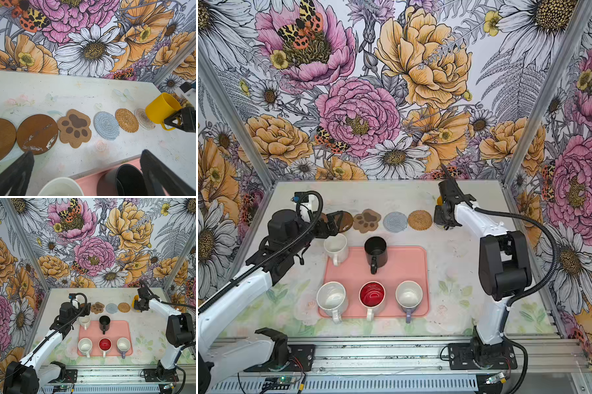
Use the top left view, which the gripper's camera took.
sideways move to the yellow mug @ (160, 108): right: 26.8 cm
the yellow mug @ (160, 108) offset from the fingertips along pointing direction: 27.0 cm
